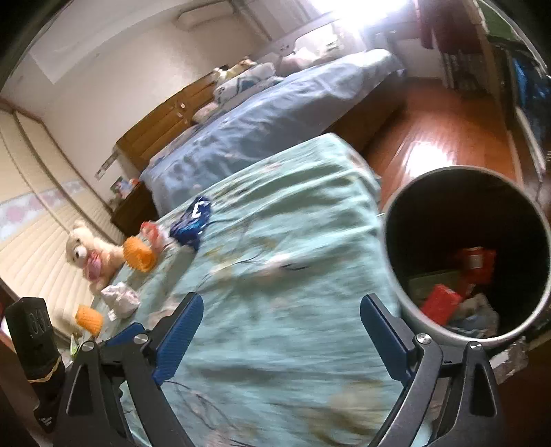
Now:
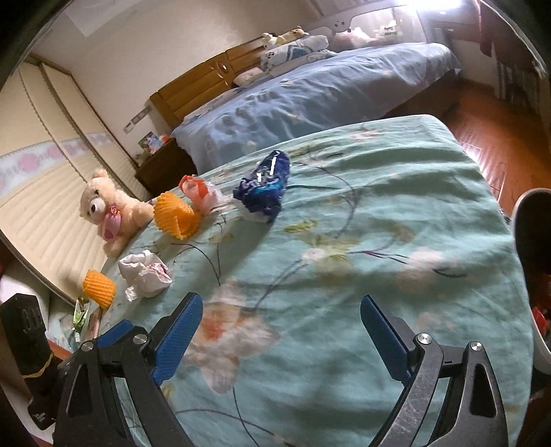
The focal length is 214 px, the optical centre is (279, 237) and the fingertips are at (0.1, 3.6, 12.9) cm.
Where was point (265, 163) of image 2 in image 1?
[189, 209]
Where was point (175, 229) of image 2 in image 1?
[138, 265]
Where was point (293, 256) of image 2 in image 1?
[205, 272]
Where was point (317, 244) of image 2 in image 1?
[220, 261]
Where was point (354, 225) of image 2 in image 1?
[241, 244]
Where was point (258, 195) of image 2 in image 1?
[183, 234]
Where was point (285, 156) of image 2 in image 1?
[208, 199]
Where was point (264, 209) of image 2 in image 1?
[187, 243]
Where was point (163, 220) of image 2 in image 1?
[130, 259]
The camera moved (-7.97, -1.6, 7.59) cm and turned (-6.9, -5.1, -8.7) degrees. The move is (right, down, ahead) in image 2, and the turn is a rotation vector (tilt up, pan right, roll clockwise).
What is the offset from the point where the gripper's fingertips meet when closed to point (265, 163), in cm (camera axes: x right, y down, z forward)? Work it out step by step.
Same point in image 1: (189, 209)
Lens distortion: too large to triangulate
Estimated depth ≈ 22.2 cm
Right of the camera ≈ -1.5 cm
Down from the camera ≈ -8.0 cm
From the fingertips = (right, down, depth) − fingertips = (-1.5, -8.0, 22.2) − (0.1, 3.6, 12.9) = (-1.6, -11.6, 9.3) cm
If I closed now, would that point be between the fingertips? no
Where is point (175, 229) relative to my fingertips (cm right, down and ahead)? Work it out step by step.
Same point in image 1: (138, 265)
Lens distortion: too large to triangulate
Estimated depth ≈ 25.9 cm
Right of the camera ≈ -13.7 cm
Down from the camera ≈ -1.1 cm
From the fingertips = (right, down, depth) − fingertips = (-13.7, -1.1, 25.9) − (0.1, 3.6, 12.9) = (-13.8, -4.7, 13.0) cm
If I closed now, would that point be between the fingertips? no
